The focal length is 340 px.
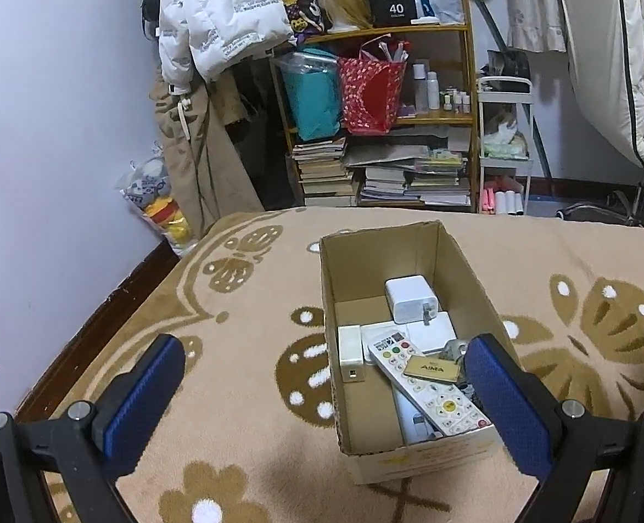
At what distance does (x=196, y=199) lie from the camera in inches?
47.34

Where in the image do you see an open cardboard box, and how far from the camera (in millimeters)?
(463, 266), 327 millimeters

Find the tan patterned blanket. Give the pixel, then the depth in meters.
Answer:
(243, 436), 0.316 meters

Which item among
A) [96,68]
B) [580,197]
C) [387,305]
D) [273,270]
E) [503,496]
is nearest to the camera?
[503,496]

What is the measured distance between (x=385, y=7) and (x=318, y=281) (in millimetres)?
916

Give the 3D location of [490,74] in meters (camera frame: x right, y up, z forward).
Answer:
(0.609, 0.665, 0.974)

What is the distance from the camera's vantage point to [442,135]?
111.6cm

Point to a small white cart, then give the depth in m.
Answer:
[504,145], 1.000 m

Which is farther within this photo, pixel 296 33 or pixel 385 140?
pixel 385 140

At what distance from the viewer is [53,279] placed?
35.53 inches

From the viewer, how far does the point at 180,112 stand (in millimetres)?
1006

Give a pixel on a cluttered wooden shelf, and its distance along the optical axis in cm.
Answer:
(463, 101), 100.6 cm

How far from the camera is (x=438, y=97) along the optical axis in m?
1.079

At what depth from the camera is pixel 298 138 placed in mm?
1190

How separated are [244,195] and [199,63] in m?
0.561

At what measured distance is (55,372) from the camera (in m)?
0.890

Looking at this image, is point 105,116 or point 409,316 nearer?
point 409,316

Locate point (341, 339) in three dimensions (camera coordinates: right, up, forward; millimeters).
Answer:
(20, -82, 347)

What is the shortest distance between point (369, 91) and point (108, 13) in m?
1.094

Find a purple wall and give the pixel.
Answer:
[1, 129]

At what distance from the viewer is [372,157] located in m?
1.196

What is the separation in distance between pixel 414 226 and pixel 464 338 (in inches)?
5.47

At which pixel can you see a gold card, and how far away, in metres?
(432,369), 0.287 metres
